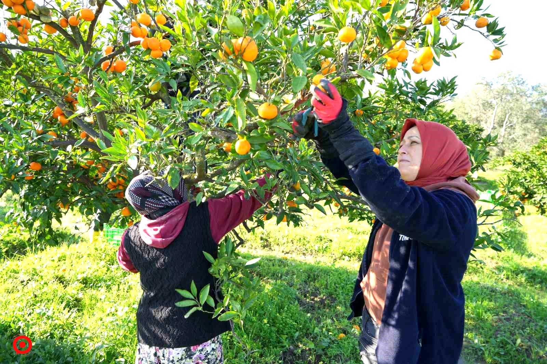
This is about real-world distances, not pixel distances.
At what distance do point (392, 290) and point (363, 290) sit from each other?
29cm

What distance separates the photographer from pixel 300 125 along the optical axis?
1.26 metres

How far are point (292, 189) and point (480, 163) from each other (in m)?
1.07

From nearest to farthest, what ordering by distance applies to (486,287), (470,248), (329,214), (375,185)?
(375,185), (470,248), (486,287), (329,214)

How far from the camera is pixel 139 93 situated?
7.52 ft

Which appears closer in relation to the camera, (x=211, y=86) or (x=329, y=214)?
(x=211, y=86)

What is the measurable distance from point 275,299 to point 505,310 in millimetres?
2391

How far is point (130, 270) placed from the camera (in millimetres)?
1829

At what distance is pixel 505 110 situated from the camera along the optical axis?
100ft

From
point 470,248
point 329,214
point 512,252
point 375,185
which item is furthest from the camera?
point 329,214

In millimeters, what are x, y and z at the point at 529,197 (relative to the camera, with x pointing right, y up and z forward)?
(5926, -353, 8664)

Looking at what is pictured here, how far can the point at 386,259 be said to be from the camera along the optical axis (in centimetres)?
149

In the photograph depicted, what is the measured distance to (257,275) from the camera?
173 inches

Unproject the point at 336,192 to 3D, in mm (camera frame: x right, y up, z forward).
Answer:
(338, -54, 1994)

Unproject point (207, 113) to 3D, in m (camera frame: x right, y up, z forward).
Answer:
(-0.22, 0.23, 1.26)

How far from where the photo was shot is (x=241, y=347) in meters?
3.07

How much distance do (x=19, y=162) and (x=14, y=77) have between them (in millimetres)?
696

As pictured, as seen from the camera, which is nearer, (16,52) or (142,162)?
(142,162)

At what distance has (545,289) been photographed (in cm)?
473

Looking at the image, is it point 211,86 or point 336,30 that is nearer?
point 336,30

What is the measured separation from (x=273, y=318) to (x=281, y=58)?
2736mm

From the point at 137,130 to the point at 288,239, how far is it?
16.4 feet

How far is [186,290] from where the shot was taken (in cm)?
154
